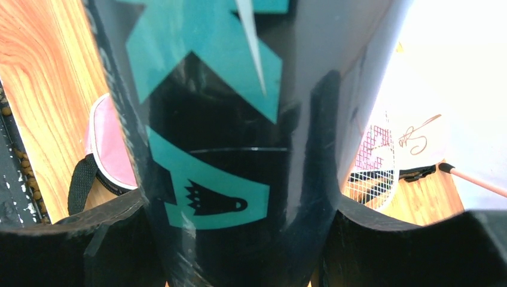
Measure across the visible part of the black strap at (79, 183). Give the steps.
Physical size ~ 1.8 cm
Opposite edges: (71, 180), (91, 188)
Size in the image = sqrt((91 - 71)**2 + (188 - 180)**2) = 22 px
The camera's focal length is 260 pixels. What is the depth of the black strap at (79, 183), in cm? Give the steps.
Depth = focal length * physical size / size in the image = 260 * 1.8 / 22 = 21.3 cm
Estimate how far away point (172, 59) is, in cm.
4.4
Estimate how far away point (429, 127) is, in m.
0.537
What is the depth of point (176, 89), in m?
0.046
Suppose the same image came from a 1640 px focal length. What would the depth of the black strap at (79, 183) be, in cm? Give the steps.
Depth = focal length * physical size / size in the image = 1640 * 1.8 / 22 = 134.2 cm
